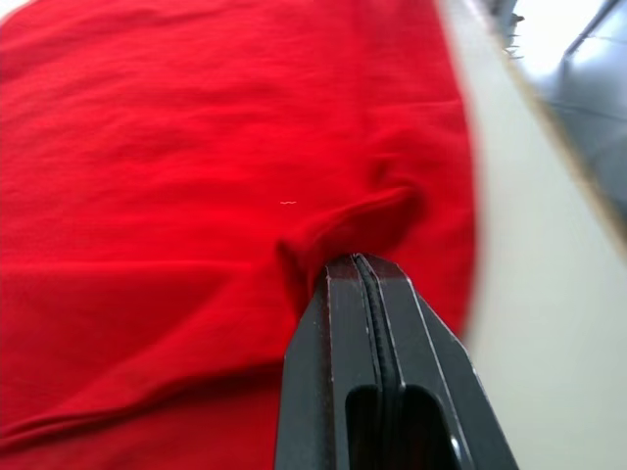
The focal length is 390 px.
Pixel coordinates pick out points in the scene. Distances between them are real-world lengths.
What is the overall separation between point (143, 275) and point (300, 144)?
0.084 meters

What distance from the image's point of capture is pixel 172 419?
3.98 inches

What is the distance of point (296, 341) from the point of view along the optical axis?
63 mm

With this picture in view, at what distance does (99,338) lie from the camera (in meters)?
0.118

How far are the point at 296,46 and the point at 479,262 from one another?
0.531 ft

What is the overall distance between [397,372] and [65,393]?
102 millimetres

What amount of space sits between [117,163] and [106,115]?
37mm

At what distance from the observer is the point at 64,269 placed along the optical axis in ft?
0.442

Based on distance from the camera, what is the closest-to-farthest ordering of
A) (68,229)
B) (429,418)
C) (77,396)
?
(429,418) → (77,396) → (68,229)

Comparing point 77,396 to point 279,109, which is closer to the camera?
point 77,396

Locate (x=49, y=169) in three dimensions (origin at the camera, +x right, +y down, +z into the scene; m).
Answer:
(-0.117, -0.028, 0.168)

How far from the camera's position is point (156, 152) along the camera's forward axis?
171 millimetres

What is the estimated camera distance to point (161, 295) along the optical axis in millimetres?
123

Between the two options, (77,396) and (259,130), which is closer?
(77,396)

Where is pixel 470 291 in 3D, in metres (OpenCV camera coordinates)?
(0.051, 0.018, 0.124)

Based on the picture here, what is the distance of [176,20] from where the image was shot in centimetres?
24.2

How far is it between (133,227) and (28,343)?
5.1 cm

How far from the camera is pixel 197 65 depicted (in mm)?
211

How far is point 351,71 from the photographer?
205 millimetres

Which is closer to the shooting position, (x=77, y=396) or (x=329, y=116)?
(x=77, y=396)

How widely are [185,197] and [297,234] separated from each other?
0.074 meters

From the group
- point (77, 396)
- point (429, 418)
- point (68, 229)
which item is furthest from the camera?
point (68, 229)

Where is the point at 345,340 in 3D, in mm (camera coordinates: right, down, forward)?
(5, 17, 62)
